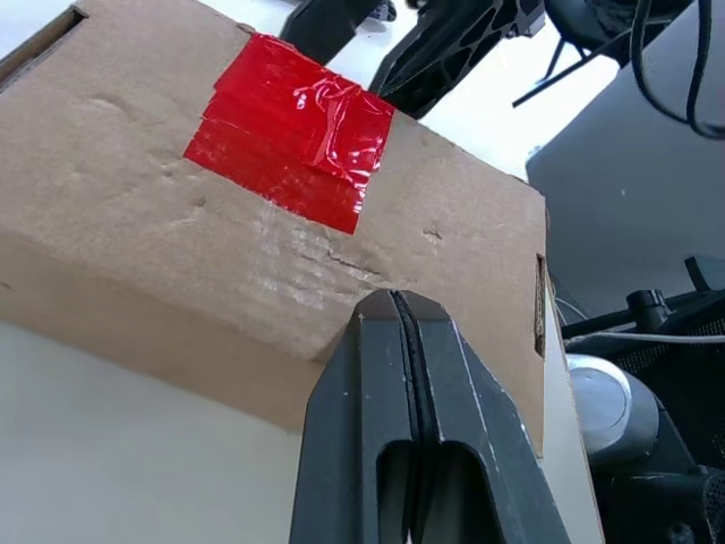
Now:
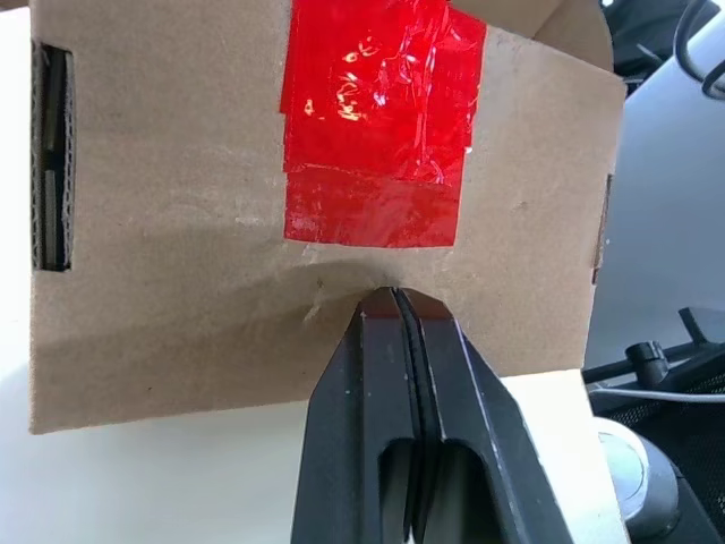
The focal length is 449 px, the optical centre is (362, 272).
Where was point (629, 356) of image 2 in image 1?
[630, 303]
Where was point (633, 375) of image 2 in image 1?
[633, 323]
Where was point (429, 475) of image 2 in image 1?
on the gripper
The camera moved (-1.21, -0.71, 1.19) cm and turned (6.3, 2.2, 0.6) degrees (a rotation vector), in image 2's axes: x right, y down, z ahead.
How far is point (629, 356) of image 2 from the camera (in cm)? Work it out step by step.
Same point in image 1: (630, 303)
Lens distortion: small
With the camera's turn undone = (630, 303) rotated by (-6.3, -2.2, -0.6) degrees = (611, 349)
Parallax in x = 611 - 629 = -18 px
Pixels from centre = 611 - 362 = 249 px
Depth = (focal length * move right - pixels from centre * move ahead) / parallax = (449 * (-1.21) - 249 * 1.19) / (-18) = (-543.29 - 296.31) / (-18) = -839.6 / (-18) = 46.6 cm
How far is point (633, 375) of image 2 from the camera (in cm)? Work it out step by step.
Same point in image 1: (633, 323)
Lens distortion: small
With the camera's turn undone = (633, 323) rotated by (-6.3, -2.2, -0.6) degrees = (615, 369)
Parallax in x = 615 - 633 = -18 px
Pixels from centre = 615 - 362 = 253 px
Depth = (focal length * move right - pixels from centre * move ahead) / parallax = (449 * (-1.21) - 253 * 1.19) / (-18) = (-543.29 - 301.07) / (-18) = -844.36 / (-18) = 46.9 cm
